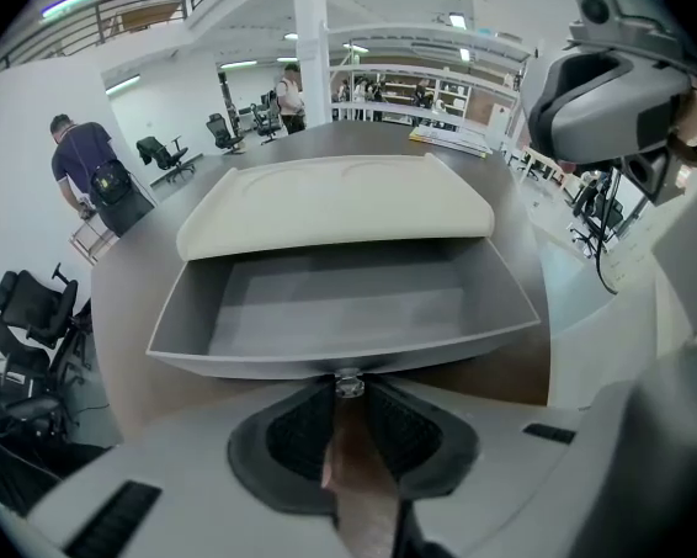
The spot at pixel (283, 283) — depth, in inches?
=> 5.9 inches
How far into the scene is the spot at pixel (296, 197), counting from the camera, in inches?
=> 5.7 inches
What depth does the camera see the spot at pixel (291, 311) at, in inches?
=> 5.5 inches
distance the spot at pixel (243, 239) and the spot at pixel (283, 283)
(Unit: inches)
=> 2.0 inches
